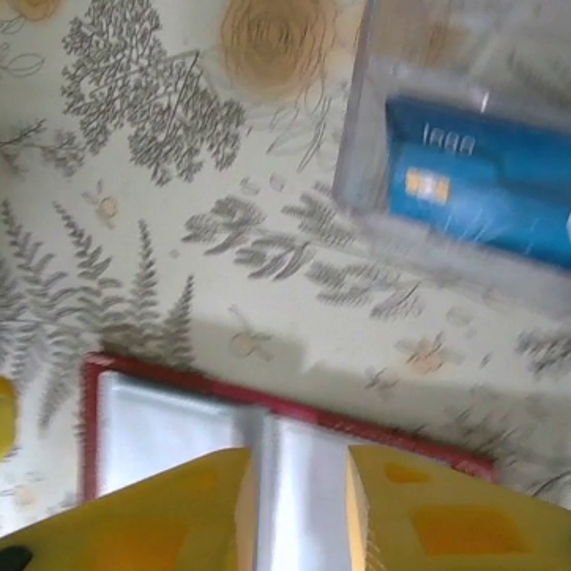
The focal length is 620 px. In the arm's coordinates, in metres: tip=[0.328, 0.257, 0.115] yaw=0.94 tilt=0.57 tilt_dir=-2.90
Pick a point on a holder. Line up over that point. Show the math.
Holder: at (179, 440)
Going straight down, the gripper lands at: (444, 335)
Error right in the image ~ -0.091 m
Error up in the image ~ -0.044 m
Image right, in the arm's axes = (cos(yaw), sin(yaw)) = (cos(0.94), sin(0.94)) = (0.590, 0.808)
Image up, in the arm's axes = (-sin(yaw), cos(yaw)) = (-0.808, 0.590)
Move = error right * image right + error up * image up = -0.091 * (0.590, 0.808) + (-0.044) * (-0.808, 0.590) = (-0.018, -0.099) m
New position = tip + move = (0.328, 0.257) + (-0.018, -0.099) = (0.310, 0.158) m
Length of the move = sqrt((-0.018)**2 + (-0.099)**2) = 0.101 m
Already lined up (within 0.02 m)? 0.101 >= 0.02, so no
